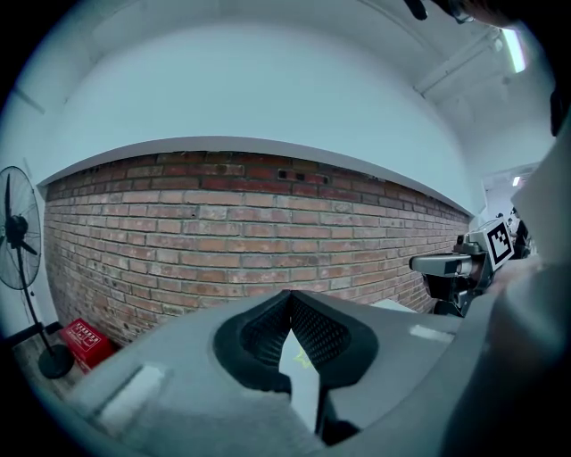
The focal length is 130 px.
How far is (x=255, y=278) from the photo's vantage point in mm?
488

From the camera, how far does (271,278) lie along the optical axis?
1.645ft

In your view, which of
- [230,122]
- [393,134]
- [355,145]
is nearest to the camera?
[230,122]

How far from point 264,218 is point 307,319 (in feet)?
1.47

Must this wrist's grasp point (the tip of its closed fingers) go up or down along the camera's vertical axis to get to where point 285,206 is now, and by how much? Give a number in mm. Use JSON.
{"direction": "up", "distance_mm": 135}

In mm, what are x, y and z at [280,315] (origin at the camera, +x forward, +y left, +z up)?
(86, 4, -63)

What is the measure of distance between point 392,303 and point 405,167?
0.73 m

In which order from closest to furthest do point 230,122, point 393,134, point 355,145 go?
1. point 230,122
2. point 355,145
3. point 393,134

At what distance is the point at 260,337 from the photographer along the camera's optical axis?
6.1 cm

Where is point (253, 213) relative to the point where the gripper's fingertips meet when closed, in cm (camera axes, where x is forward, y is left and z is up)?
(38.7, 13.2, 10.4)

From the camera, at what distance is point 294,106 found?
397 millimetres

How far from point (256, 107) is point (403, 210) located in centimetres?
94.5

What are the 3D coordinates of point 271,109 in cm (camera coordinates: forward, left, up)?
(37.9, 5.2, 41.1)

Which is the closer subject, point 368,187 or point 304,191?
point 304,191

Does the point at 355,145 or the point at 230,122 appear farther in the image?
the point at 355,145

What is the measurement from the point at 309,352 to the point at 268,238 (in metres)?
0.45

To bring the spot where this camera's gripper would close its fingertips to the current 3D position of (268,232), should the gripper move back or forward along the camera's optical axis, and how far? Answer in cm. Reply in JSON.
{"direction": "forward", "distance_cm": 39.6}

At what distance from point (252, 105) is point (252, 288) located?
670mm

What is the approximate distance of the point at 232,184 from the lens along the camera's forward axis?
0.48 meters

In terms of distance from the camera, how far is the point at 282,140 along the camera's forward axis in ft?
1.26

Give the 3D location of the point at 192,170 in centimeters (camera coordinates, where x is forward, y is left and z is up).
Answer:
(44.8, 37.4, 22.4)

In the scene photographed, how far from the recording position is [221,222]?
1.543ft

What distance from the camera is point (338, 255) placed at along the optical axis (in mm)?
568

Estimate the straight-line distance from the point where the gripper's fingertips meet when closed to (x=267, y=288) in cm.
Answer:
43.6

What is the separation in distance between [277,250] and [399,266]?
2.470ft

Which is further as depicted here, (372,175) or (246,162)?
(372,175)

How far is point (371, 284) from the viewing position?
60.9 cm
